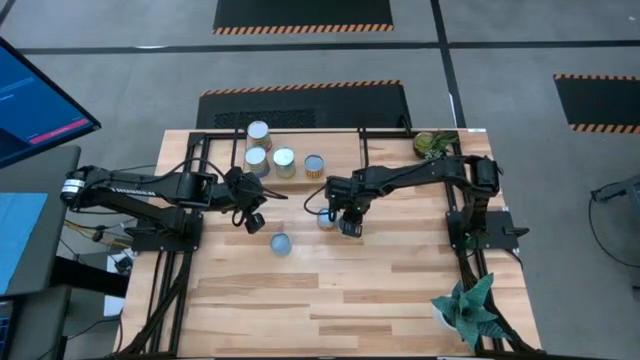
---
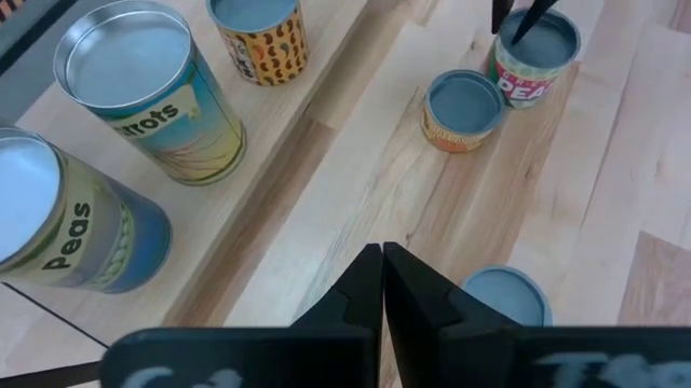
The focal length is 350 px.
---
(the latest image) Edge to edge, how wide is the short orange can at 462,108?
72 mm
